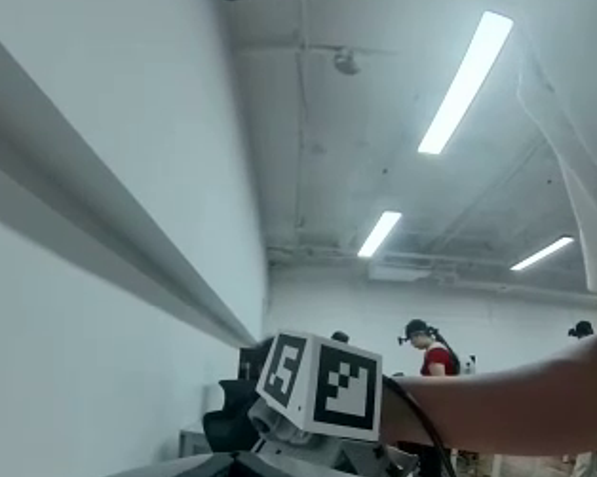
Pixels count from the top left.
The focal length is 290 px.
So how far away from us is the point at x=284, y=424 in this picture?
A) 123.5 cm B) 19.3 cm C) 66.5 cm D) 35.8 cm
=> B) 19.3 cm
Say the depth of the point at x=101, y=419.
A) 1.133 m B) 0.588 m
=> B) 0.588 m
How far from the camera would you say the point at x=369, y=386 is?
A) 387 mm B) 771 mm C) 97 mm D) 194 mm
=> D) 194 mm
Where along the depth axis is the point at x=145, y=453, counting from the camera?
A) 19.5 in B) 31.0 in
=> B) 31.0 in
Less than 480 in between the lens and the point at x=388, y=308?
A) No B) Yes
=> B) Yes
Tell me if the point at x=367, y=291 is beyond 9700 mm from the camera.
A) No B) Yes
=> A) No
